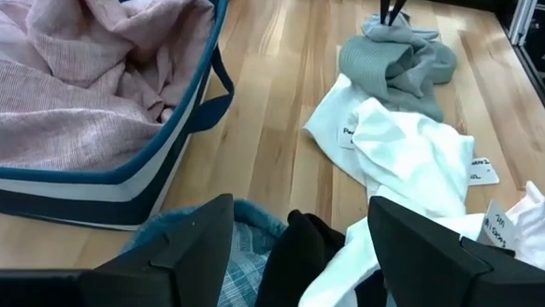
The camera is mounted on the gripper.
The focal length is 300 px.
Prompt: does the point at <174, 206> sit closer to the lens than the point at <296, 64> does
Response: Yes.

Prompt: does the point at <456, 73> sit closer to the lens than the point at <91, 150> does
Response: No.

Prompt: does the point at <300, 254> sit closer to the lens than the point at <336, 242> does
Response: Yes.

